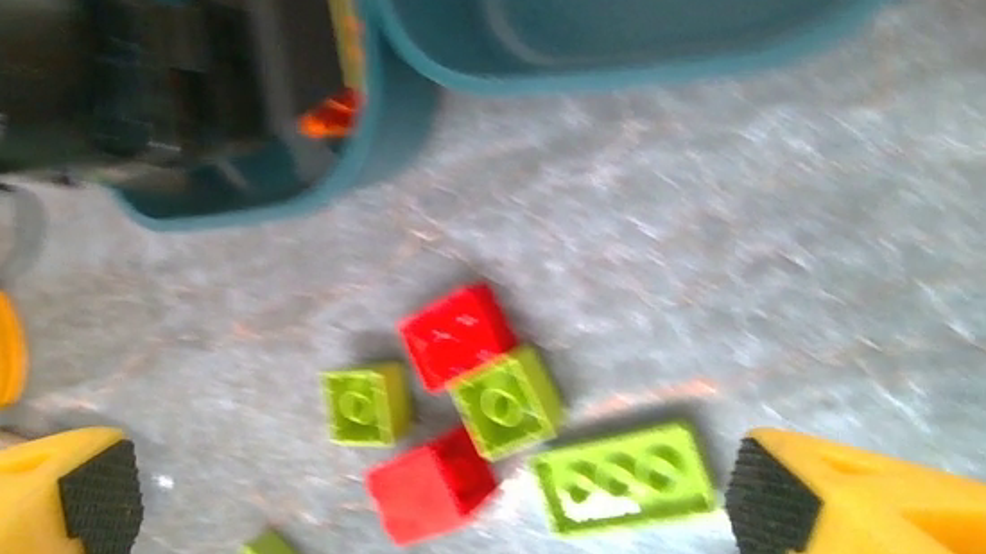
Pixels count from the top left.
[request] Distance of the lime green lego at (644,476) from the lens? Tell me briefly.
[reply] The lime green lego at (644,476) sits 25.1cm from the camera.
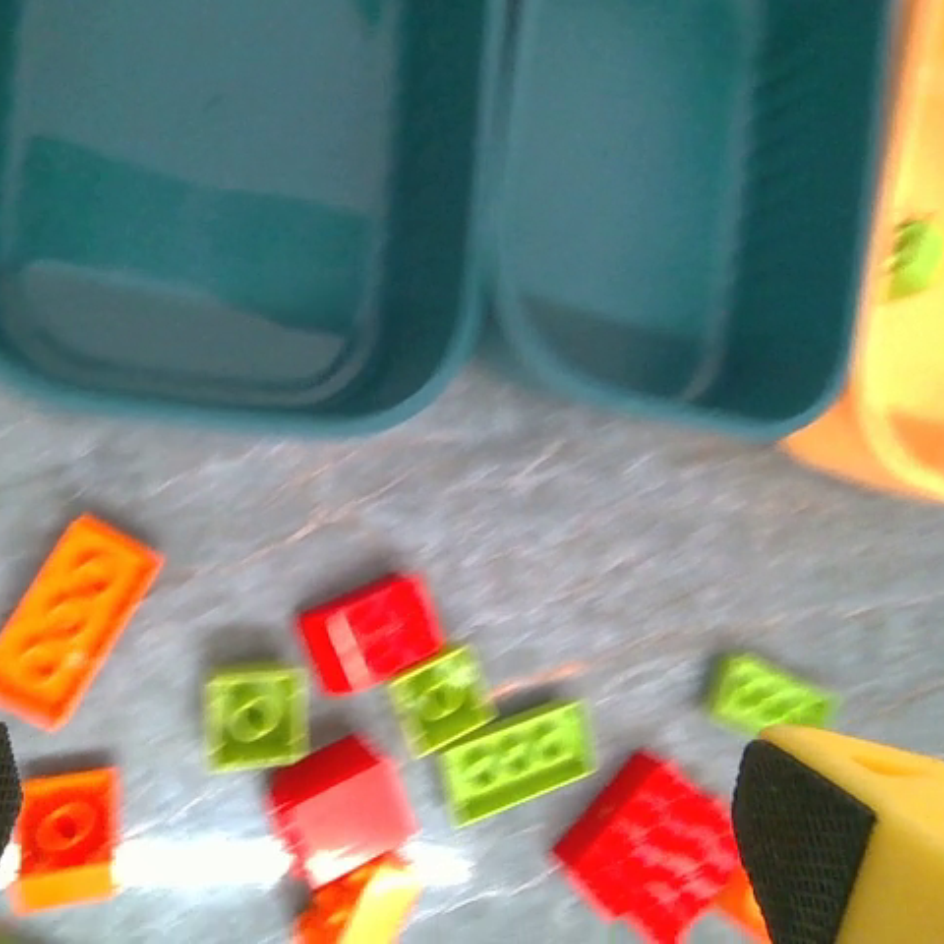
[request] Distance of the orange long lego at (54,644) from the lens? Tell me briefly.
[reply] The orange long lego at (54,644) sits 25.8cm from the camera.
